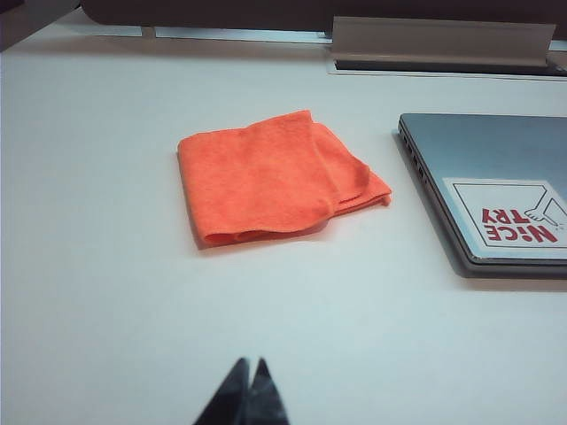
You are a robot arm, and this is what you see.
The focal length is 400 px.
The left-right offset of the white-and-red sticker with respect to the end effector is 171 mm to the right.
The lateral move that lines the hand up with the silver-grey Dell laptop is 179 mm to the right.
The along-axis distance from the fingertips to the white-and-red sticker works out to 198 mm.
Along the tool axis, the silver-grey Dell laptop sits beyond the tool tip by 244 mm.
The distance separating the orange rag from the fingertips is 268 mm.
